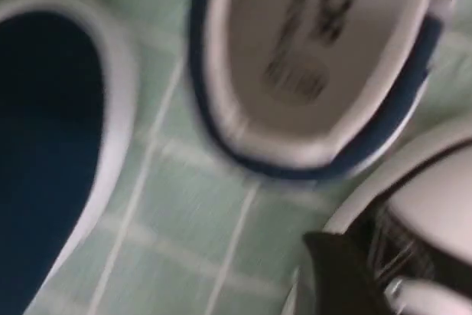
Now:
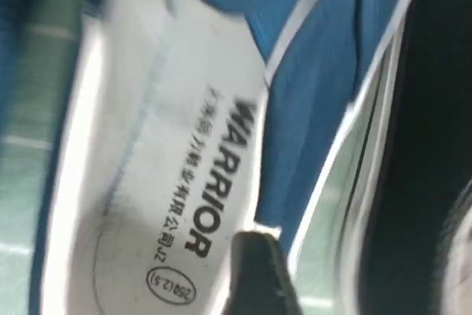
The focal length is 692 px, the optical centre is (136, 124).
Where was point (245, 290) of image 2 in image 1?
on the gripper
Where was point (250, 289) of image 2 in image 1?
on the gripper
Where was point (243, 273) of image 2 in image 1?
on the gripper
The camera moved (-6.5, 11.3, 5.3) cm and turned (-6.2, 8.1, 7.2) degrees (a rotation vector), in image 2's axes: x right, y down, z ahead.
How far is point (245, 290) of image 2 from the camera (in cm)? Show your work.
Same point in image 1: it moves with the camera, so can't triangulate
Depth ≈ 9.2 cm
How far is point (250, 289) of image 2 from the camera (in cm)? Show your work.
Same point in image 1: it moves with the camera, so can't triangulate
Depth ≈ 9.2 cm
